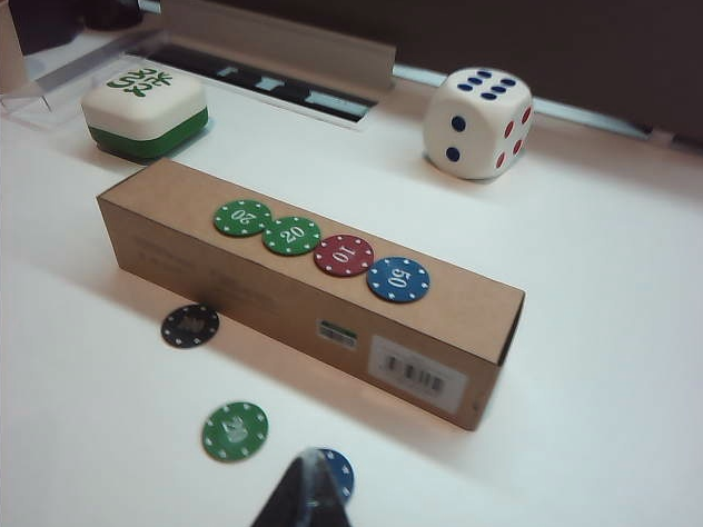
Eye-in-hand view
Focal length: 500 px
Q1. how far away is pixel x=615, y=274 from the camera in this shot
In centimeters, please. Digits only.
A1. 41.9

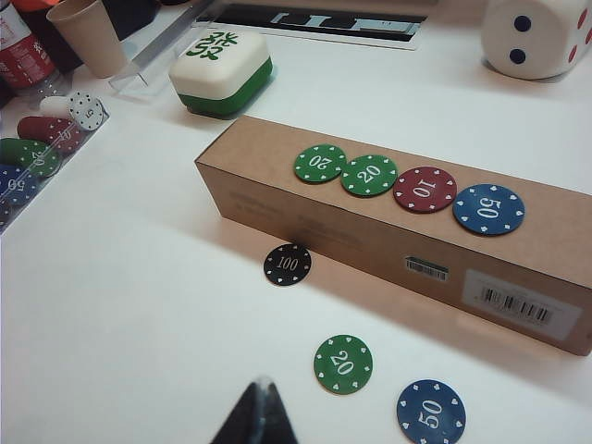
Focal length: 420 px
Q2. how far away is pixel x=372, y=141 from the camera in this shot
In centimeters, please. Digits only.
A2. 40.5

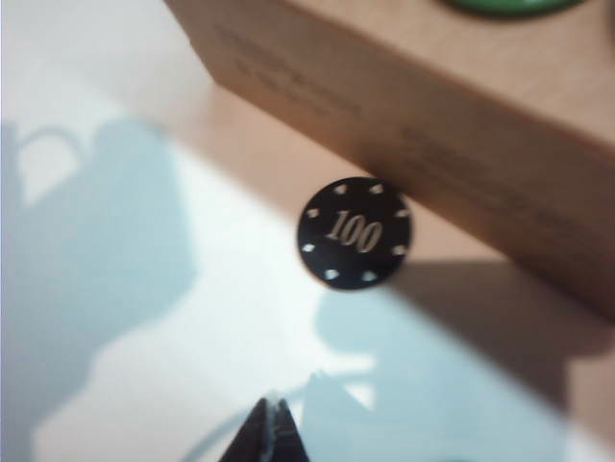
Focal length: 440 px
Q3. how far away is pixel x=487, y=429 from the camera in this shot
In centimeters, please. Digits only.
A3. 11.9

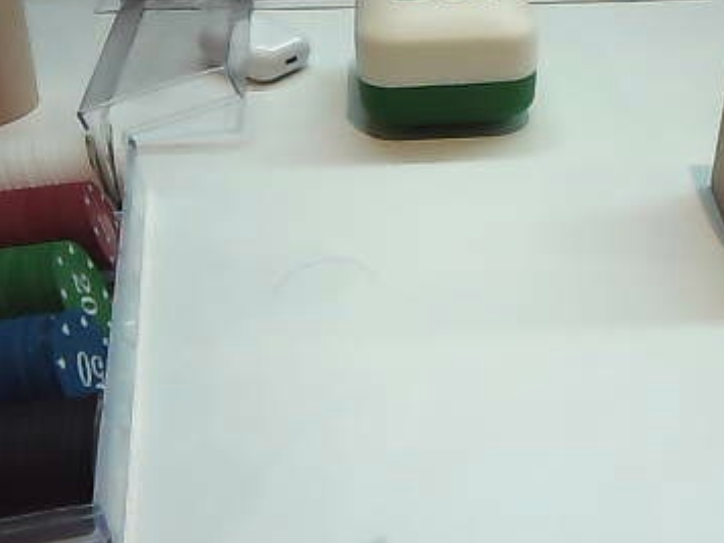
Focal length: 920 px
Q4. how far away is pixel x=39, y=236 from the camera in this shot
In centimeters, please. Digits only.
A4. 33.7

